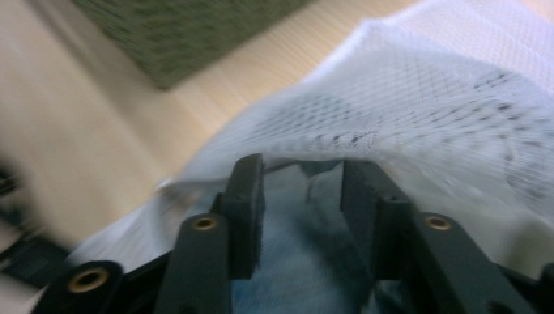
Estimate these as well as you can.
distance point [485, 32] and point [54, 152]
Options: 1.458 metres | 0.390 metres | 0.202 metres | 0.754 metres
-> 0.390 metres
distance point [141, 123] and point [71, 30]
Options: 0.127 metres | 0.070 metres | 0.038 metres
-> 0.127 metres
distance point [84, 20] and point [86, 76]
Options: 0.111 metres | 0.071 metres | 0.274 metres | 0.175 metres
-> 0.071 metres
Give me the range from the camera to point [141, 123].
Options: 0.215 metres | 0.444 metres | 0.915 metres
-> 0.215 metres
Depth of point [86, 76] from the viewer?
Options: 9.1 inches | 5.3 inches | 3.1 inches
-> 9.1 inches
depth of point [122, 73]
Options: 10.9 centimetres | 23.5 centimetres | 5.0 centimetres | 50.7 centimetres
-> 23.5 centimetres
